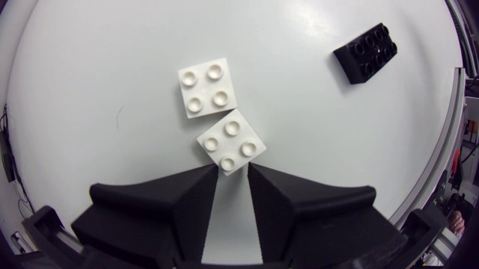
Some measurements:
Q1. What would you say the width of the small white brick located at x=232, y=144 is in m?
A1. 0.031 meters.

Q2. Estimate how far from the lens the small white brick located at x=232, y=144 is. Give it in m.
A2. 0.105 meters.

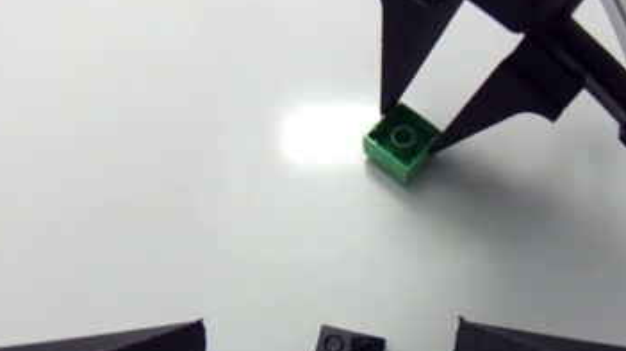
Q3. What would you say the width of the green brick located at x=403, y=134 is in m?
A3. 0.034 meters.

Q4. Estimate how far from the lens the green brick located at x=403, y=134 is. Give it in m.
A4. 0.214 meters.

